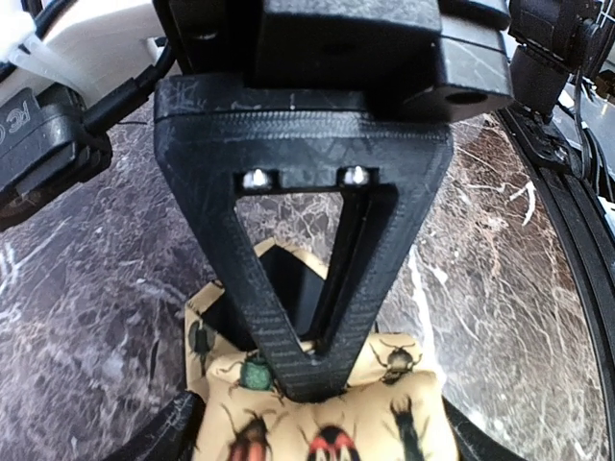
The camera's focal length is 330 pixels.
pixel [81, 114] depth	7 centimeters.
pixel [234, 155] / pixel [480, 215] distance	17 centimeters.
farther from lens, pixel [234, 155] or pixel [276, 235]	Pixel [276, 235].
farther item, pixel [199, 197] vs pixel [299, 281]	Pixel [299, 281].
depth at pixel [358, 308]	8 centimeters.
